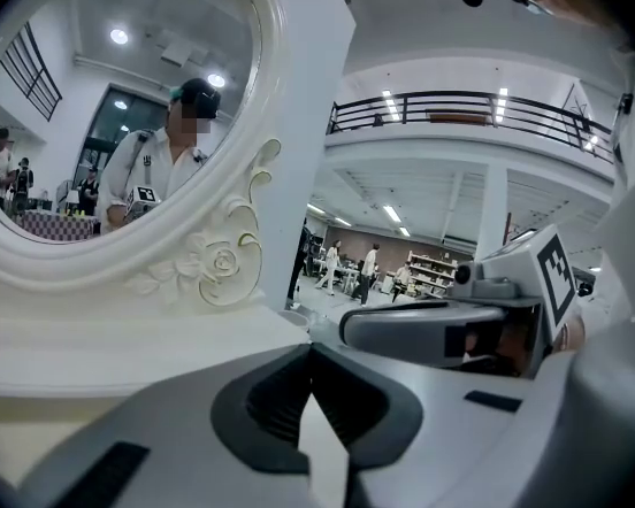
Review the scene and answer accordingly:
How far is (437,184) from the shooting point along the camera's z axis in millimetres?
2534

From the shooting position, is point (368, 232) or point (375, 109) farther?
point (368, 232)

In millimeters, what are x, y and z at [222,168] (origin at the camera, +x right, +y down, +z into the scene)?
(-131, -122, 212)

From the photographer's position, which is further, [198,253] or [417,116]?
[417,116]

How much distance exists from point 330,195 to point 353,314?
3.975 metres

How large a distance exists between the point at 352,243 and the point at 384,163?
8.400 ft

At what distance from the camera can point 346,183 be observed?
3260 millimetres

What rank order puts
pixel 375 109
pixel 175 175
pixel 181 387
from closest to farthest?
pixel 181 387 < pixel 175 175 < pixel 375 109

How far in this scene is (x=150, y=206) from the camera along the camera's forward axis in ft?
0.529

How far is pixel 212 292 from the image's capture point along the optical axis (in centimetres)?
24.8

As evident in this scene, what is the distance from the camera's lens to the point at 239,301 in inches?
11.58

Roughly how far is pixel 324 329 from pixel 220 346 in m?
2.174

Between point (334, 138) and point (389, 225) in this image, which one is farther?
point (389, 225)

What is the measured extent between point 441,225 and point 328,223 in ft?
9.212

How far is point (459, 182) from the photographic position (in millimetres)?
2038

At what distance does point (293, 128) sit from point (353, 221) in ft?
13.843

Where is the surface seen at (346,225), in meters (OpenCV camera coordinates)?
(0.787, -0.758, 4.617)

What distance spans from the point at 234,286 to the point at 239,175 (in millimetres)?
186

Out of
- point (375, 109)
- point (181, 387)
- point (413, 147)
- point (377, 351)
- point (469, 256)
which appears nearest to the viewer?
point (377, 351)

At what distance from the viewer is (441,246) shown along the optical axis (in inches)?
160.42

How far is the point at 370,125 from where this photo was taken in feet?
8.120

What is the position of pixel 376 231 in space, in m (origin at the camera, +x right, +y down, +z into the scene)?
(1.548, -0.592, 4.436)

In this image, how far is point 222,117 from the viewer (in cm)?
21.7
